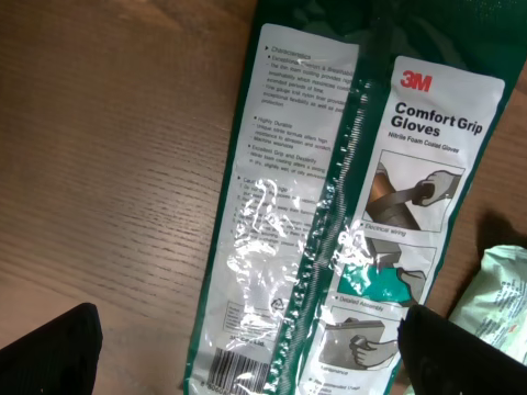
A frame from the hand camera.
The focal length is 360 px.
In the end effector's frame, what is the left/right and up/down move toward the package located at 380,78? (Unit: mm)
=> Move the gripper 67 millimetres to the right and 48 millimetres up.
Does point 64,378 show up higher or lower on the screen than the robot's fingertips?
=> In the photo, point 64,378 appears lower than the robot's fingertips.
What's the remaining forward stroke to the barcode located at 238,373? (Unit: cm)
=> I'd say 8.4 centimetres.
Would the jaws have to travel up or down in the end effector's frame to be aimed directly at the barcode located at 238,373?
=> To aim directly at the barcode located at 238,373, the end effector must shift, in its own frame, down.
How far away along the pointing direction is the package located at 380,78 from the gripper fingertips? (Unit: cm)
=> I'd say 11.6 centimetres.
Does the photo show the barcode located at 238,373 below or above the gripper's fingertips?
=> In the photo, the barcode located at 238,373 is below the gripper's fingertips.
